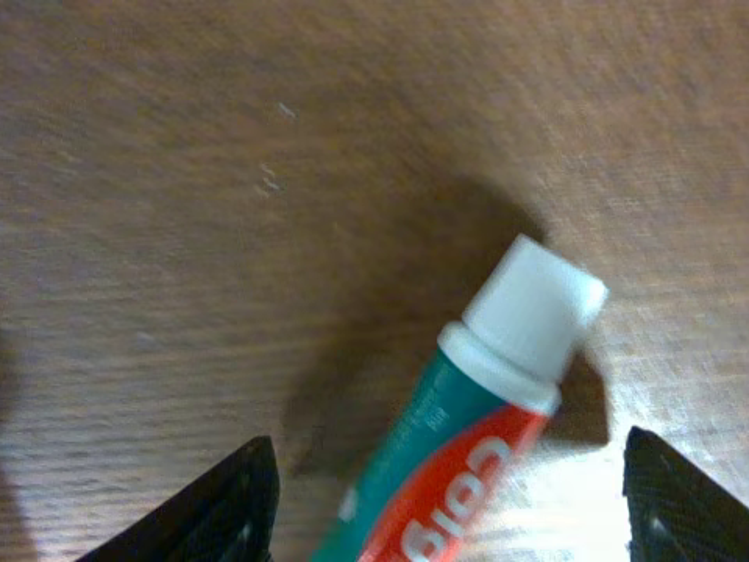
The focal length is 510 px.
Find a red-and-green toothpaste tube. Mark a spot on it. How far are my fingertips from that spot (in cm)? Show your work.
Where the fingertips would meet: at (431, 465), depth ≈ 9.5 cm
Red-and-green toothpaste tube: at (484, 405), depth ≈ 8.1 cm
Ahead = object depth − fingertip depth = 8.1 − 9.5 = -1.4 cm
Right of the fingertips ≈ 0.8 cm
Down from the fingertips ≈ -1.5 cm
Distance = √(ahead² + right² + down²) = √((-1.4)² + 0.8² + (-1.5)²) = 2.2 cm
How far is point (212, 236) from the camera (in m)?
0.09
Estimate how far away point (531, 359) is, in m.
0.08
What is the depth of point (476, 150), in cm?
9.3
